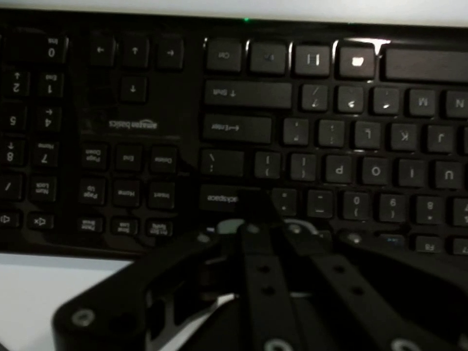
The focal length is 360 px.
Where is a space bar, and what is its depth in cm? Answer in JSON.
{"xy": [411, 65], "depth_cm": 19.0}
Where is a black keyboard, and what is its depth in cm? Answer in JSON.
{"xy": [103, 118], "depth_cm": 19.6}
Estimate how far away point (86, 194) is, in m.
0.193
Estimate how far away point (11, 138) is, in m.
0.196
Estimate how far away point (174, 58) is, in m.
0.193
